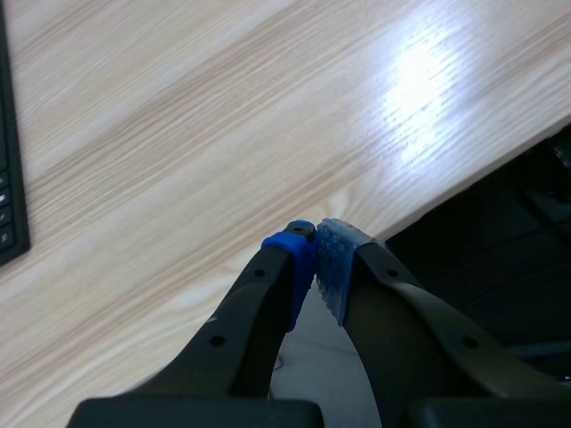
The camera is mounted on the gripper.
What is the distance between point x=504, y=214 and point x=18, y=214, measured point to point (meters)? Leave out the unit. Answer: 0.480
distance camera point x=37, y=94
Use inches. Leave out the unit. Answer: 13.6
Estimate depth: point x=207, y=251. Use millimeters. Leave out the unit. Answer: 230
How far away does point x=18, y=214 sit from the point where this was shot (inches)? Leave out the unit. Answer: 11.3
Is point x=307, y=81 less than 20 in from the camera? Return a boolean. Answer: True
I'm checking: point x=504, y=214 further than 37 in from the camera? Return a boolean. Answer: False
